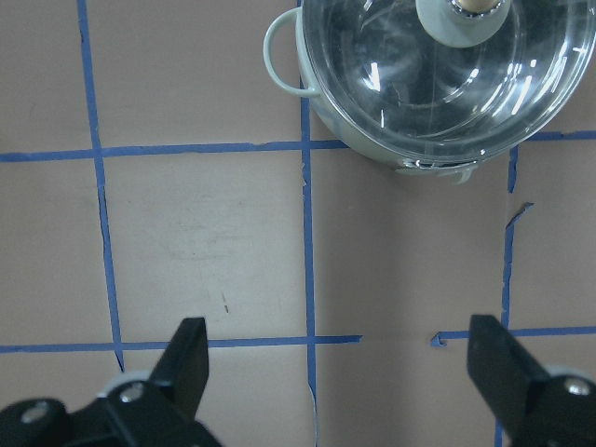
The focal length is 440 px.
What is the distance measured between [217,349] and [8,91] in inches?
14.99

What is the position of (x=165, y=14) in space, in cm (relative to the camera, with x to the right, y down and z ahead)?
(-15.3, -22.7, 47.4)

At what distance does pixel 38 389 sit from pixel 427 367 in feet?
1.604

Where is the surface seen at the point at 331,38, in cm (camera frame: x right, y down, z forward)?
(2.3, -15.7, 37.4)

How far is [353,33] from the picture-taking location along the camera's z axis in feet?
1.359

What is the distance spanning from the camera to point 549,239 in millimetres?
518

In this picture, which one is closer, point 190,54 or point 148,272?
point 190,54

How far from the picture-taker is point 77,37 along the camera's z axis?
0.477 meters

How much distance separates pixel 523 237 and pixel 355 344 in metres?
0.239

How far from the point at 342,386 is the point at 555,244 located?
311 mm

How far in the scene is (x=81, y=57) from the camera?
0.480 metres

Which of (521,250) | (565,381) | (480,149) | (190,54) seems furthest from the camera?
(521,250)

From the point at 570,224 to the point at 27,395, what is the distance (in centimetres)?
69.9

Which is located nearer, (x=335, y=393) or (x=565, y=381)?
(x=565, y=381)

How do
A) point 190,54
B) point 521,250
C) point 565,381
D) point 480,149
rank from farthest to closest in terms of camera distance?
point 521,250
point 190,54
point 480,149
point 565,381

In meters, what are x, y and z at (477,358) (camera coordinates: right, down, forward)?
(0.054, 0.043, 0.138)

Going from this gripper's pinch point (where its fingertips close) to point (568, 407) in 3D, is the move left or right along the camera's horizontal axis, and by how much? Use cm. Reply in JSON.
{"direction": "right", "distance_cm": 4.5}

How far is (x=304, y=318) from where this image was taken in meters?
0.532

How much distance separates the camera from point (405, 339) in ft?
1.763

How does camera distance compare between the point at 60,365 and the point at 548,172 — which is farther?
the point at 60,365

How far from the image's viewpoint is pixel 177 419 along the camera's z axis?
8.7cm

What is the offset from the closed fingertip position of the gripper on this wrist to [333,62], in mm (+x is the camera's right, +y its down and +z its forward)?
(13, -175, 213)

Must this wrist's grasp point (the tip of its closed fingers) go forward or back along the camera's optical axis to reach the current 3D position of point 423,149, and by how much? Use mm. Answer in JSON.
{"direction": "forward", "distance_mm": 205}

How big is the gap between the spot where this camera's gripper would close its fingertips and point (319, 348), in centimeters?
39.7

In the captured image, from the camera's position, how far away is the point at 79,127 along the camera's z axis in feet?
1.616

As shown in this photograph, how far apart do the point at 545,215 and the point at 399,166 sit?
0.673 feet

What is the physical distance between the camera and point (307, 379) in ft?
1.788
